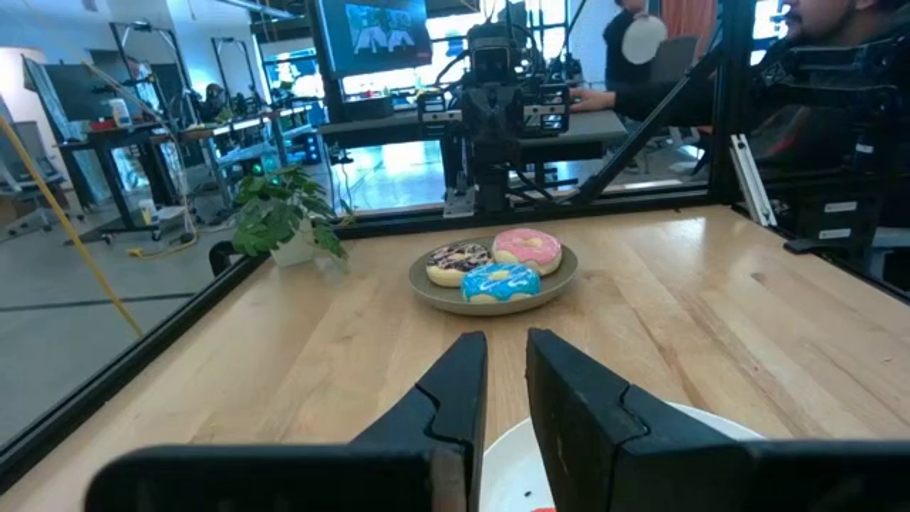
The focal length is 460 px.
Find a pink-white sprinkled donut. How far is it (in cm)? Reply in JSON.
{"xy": [526, 246], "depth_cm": 51.3}
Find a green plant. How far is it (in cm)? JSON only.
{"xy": [279, 196], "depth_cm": 62.1}
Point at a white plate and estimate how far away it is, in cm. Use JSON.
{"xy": [514, 477], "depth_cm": 27.2}
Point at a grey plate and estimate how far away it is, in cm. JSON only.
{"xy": [444, 297], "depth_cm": 49.2}
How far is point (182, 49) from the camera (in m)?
3.62
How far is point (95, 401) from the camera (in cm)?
39.0
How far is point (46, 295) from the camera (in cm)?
256.5
